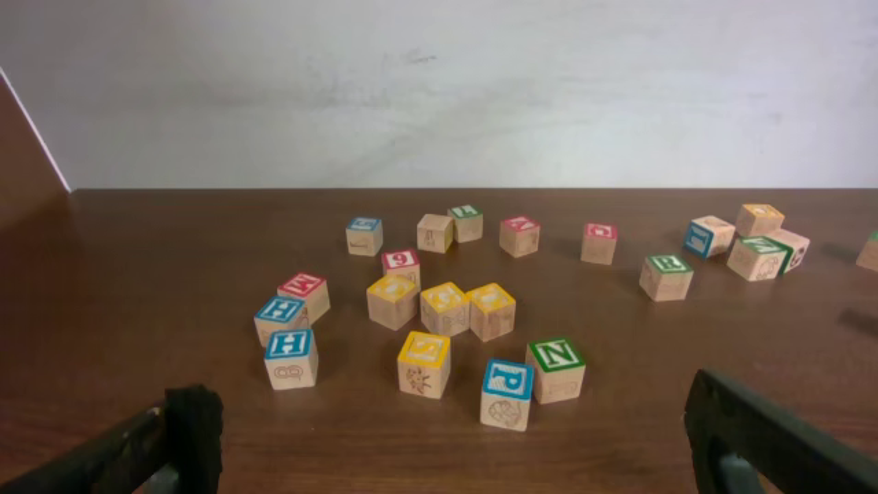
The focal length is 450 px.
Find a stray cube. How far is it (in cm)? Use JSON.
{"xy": [508, 386], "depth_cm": 27.8}
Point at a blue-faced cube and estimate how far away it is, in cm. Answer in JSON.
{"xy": [291, 350], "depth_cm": 30.6}
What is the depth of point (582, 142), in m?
0.589
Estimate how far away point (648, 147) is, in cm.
59.0
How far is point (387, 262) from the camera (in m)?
0.405
